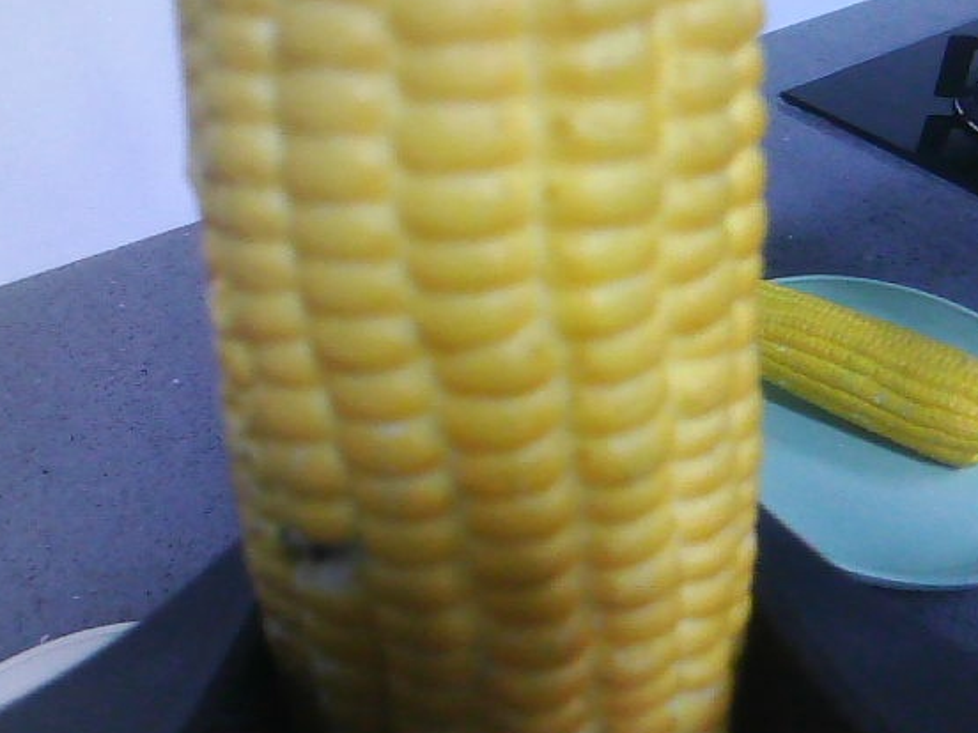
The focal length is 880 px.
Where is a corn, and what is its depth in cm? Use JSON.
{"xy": [477, 123], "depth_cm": 6.1}
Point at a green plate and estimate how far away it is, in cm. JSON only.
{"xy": [906, 521], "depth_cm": 37.0}
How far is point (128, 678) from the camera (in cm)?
7.1
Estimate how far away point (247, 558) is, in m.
0.090
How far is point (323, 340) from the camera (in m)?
0.067
